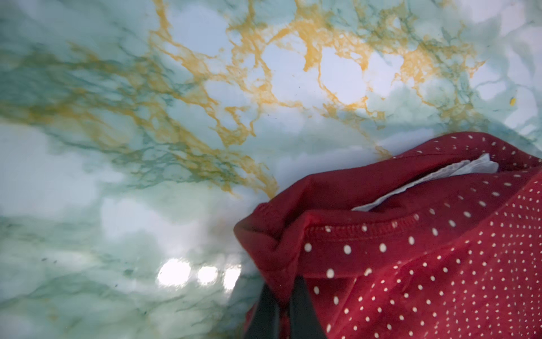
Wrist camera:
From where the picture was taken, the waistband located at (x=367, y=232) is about 101 mm away.
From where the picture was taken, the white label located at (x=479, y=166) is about 146 mm away.
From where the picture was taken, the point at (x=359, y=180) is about 122 mm away.
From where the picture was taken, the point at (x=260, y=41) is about 103 mm away.
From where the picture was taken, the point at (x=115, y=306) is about 106 mm away.
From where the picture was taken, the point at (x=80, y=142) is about 89 mm away.
